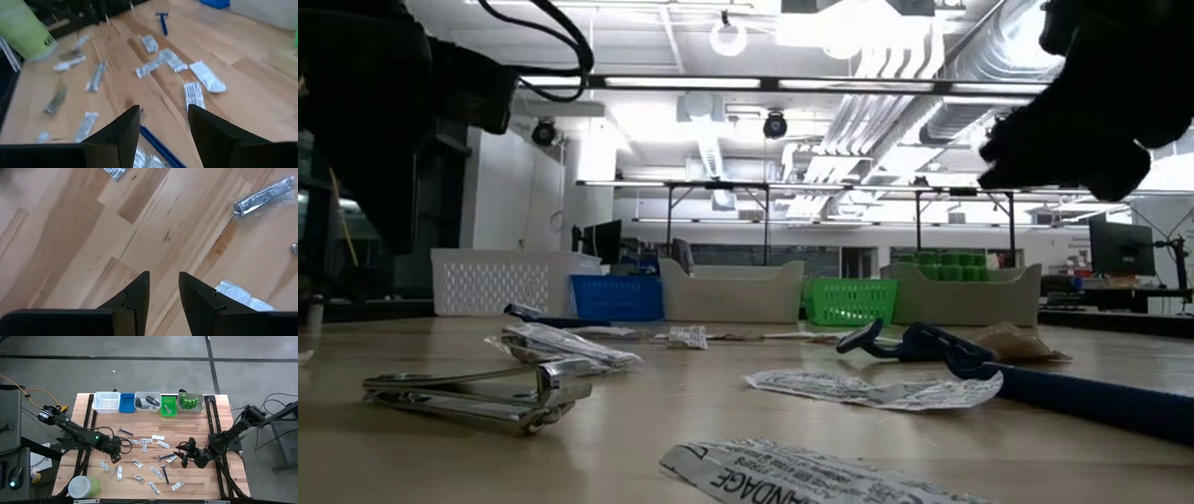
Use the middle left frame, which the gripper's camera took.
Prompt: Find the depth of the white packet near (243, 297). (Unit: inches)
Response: 7.1in

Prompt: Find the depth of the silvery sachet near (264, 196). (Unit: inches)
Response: 6.7in

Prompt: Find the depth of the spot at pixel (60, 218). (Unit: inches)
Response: 5.8in

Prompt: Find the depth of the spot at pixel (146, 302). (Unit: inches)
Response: 3.6in

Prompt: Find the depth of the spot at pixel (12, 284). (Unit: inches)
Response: 5.9in

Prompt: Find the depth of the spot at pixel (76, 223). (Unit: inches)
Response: 5.9in

